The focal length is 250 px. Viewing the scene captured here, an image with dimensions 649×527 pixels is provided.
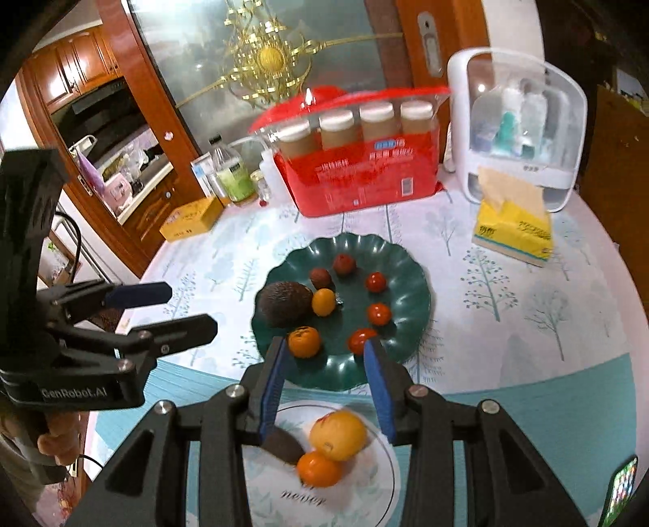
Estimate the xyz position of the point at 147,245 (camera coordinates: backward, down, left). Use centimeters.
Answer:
(-119.8, -20.1, 106.7)

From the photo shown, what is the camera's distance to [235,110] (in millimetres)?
498

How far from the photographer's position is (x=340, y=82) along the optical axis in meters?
0.430

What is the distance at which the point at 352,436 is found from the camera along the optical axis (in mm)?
197

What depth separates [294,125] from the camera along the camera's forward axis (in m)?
0.334

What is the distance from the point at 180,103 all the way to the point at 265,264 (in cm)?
53.4

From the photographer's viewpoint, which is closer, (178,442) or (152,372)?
(178,442)

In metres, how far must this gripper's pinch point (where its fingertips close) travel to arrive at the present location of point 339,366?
0.167

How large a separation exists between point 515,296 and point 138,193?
1.743m

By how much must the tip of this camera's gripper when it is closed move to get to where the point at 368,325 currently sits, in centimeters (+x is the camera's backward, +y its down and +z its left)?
(-17.6, 2.2, -5.4)

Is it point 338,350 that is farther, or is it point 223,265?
point 223,265

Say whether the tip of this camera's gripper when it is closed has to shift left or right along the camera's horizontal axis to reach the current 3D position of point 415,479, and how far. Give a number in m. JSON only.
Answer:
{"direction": "right", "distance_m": 0.021}

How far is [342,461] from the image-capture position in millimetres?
200

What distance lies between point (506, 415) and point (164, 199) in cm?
178.2

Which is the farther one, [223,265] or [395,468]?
[223,265]

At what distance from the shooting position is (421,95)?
0.291 m

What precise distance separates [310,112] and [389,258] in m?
0.257

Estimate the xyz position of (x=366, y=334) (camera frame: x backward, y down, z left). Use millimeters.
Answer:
(-274, 63, -47)

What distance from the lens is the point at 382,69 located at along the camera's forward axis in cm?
39.8

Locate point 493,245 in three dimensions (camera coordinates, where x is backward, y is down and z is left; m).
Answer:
(-0.318, -0.052, -0.260)

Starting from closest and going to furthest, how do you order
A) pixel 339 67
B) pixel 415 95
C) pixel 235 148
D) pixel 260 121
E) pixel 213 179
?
1. pixel 415 95
2. pixel 260 121
3. pixel 339 67
4. pixel 235 148
5. pixel 213 179

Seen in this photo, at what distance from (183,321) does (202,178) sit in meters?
0.635

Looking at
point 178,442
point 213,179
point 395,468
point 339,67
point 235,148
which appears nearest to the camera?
point 178,442

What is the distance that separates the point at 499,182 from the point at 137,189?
170.5cm

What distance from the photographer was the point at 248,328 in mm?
359

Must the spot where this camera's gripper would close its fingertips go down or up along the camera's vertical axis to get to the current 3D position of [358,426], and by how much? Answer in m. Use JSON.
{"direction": "down", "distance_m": 0.105}

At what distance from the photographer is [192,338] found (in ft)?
0.399
